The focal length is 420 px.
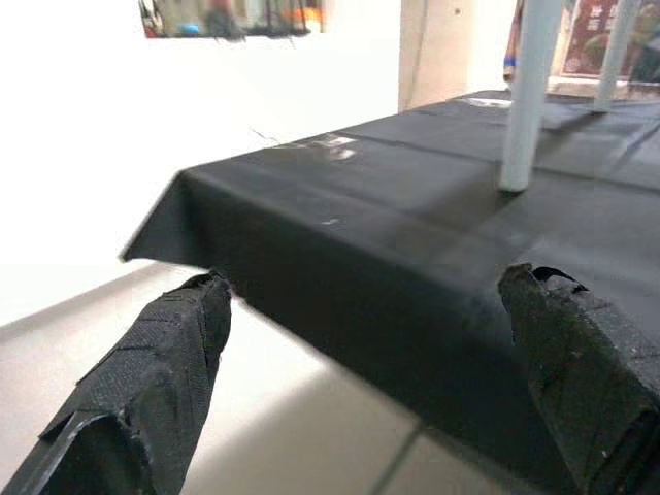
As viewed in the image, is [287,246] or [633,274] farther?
[287,246]

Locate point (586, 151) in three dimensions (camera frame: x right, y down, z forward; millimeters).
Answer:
(320, -115, 523)

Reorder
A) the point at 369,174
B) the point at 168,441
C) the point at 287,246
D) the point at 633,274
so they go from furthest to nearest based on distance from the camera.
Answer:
the point at 369,174 → the point at 287,246 → the point at 633,274 → the point at 168,441

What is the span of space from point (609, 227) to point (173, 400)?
1.170 feet

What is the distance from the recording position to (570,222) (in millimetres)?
339

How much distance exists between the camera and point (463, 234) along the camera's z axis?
32.2cm

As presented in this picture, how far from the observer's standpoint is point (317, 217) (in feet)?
1.167

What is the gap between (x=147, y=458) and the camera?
0.063 meters

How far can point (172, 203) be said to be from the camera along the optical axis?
18.63 inches

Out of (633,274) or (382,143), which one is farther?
(382,143)

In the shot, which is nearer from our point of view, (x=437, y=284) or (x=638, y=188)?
(x=437, y=284)

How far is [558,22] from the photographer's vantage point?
1.107 feet

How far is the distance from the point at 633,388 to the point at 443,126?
0.646m

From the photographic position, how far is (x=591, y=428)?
2.75 inches

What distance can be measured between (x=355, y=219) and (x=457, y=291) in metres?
0.121

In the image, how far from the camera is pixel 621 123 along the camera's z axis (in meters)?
0.662

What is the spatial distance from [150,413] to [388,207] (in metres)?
0.324

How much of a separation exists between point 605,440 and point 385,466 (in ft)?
2.887

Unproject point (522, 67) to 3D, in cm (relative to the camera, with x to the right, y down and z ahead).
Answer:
(16.5, -15.1, 36.0)

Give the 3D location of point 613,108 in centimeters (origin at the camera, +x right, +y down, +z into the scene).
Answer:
(52.5, -24.9, 77.7)

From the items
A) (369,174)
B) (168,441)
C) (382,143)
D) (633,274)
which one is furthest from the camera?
(382,143)

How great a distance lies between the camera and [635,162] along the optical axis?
47.6 cm

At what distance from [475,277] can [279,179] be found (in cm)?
24.6
